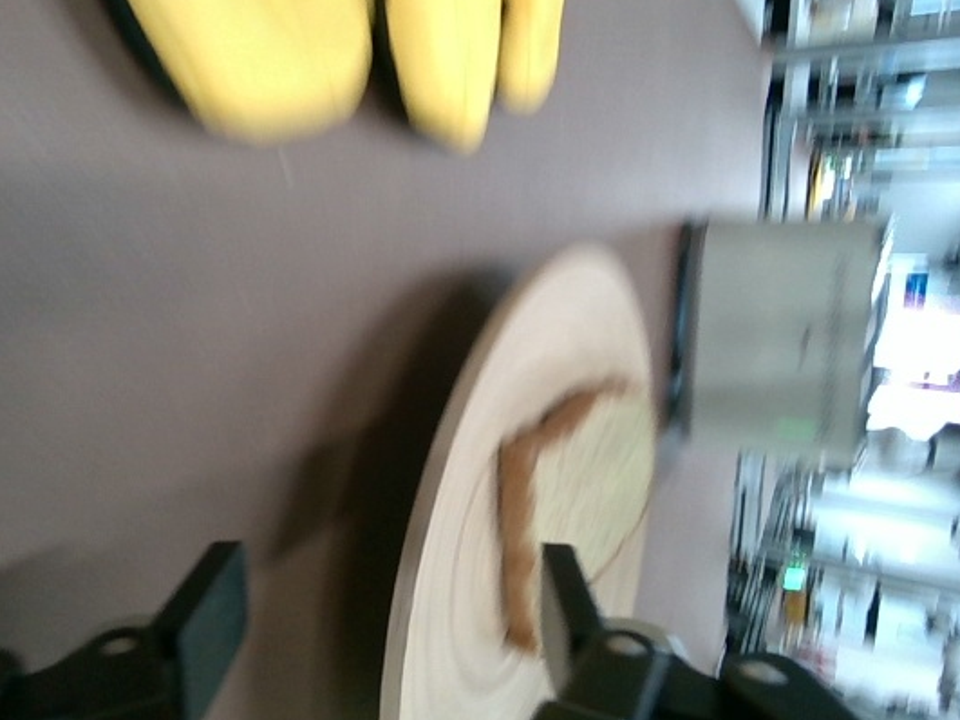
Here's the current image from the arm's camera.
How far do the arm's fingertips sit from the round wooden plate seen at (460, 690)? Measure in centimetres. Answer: 16.6 centimetres
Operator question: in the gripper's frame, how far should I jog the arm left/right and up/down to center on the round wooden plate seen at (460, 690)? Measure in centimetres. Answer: 2.1 centimetres to the right; 10.3 centimetres down
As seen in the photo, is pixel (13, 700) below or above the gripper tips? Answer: below
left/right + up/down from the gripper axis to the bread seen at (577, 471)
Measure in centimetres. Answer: 8.7 centimetres to the right; 3.1 centimetres down
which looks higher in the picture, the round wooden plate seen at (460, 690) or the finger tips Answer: the finger tips
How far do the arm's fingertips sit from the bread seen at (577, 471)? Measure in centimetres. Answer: 23.6 centimetres
